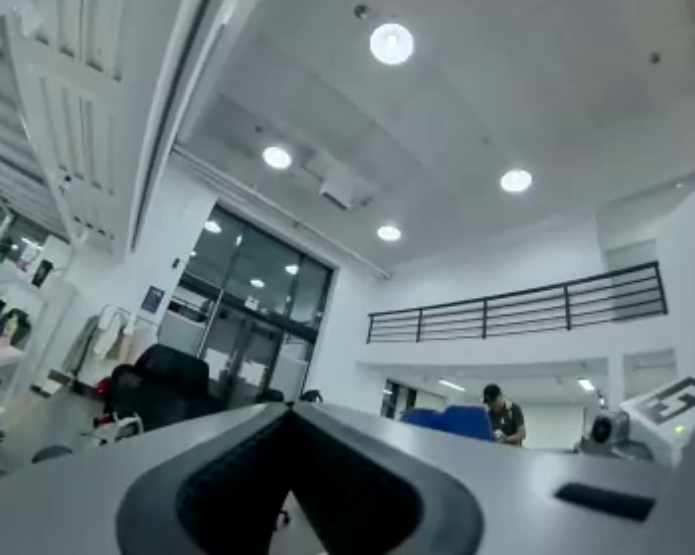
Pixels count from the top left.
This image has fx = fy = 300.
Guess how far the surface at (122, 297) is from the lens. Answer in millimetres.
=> It's about 4203 millimetres away.
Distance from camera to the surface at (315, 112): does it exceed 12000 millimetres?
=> nope
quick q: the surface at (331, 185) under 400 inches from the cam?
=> yep
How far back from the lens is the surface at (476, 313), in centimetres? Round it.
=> Roughly 587 centimetres from the viewpoint.
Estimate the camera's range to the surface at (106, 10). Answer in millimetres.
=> 974 millimetres from the camera.
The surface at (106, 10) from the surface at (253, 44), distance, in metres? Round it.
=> I'd say 3.75 metres.
